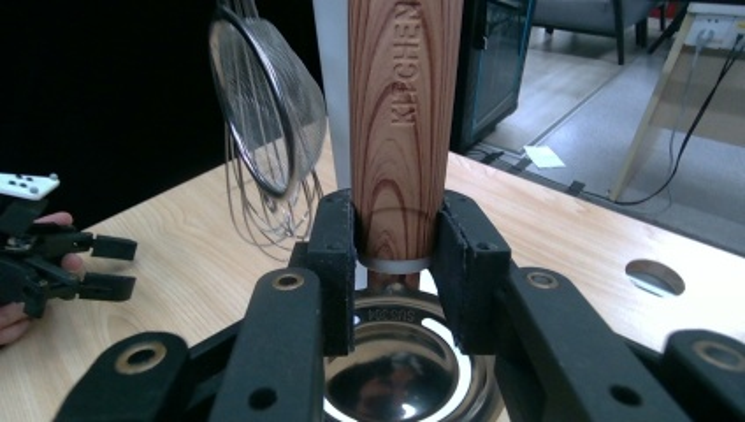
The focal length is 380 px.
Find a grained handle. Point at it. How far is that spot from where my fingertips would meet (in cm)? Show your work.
Where the fingertips would meet: at (401, 233), depth ≈ 11.2 cm
Grained handle: at (405, 115), depth ≈ 8.5 cm
Ahead = object depth − fingertip depth = 8.5 − 11.2 = -2.7 cm
Right of the fingertips ≈ -0.1 cm
Down from the fingertips ≈ -2.8 cm
Total distance = √(ahead² + right² + down²) = √((-2.7)² + (-0.1)² + (-2.8)²) = 3.9 cm
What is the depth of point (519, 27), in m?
1.704
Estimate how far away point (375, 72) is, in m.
0.083
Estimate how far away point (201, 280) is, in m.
0.404
